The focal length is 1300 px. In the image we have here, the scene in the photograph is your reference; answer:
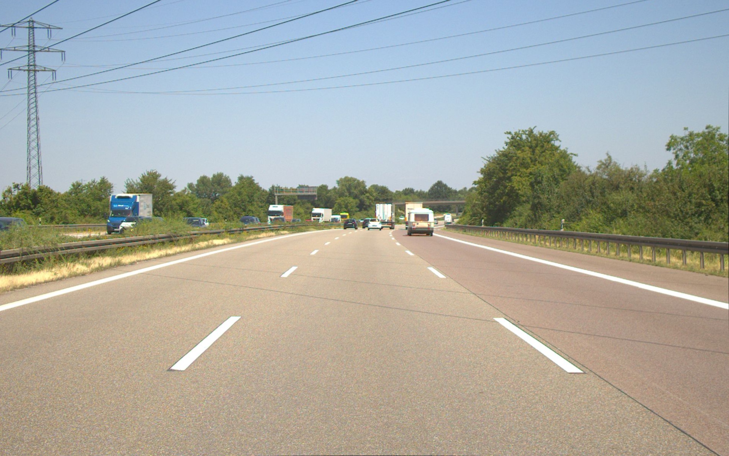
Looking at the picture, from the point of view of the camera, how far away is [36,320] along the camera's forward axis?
728 inches

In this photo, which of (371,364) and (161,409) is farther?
(371,364)

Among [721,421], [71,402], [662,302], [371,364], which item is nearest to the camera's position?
[721,421]

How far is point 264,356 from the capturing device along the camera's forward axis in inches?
547

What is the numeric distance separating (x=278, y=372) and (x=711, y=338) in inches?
245

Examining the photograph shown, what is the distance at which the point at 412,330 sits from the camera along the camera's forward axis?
1703cm

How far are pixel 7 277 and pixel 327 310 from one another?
31.2 ft

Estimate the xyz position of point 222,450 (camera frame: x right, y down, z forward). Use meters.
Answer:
(-0.90, 1.46, 8.42)

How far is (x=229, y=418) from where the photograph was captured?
9.69 metres

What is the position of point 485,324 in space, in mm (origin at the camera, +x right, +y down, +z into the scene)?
(1694, 1383, 17860)

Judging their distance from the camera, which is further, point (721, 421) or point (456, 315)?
point (456, 315)

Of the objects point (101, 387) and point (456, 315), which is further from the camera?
point (456, 315)

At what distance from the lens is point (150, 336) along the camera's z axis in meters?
16.0

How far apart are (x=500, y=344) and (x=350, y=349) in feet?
6.03

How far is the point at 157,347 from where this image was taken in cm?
1467

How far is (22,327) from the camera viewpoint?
17293 mm

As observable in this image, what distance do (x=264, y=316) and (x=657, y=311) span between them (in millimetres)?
6098

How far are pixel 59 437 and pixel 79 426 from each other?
2.10 feet

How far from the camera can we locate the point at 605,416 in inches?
387

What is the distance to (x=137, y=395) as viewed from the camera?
10.8 m

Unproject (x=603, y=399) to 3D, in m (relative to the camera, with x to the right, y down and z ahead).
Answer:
(1.98, 1.43, 10.67)

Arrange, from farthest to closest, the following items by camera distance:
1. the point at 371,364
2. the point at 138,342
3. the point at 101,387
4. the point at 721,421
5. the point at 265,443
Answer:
the point at 138,342 → the point at 371,364 → the point at 101,387 → the point at 721,421 → the point at 265,443

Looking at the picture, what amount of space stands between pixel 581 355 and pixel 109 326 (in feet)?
21.8
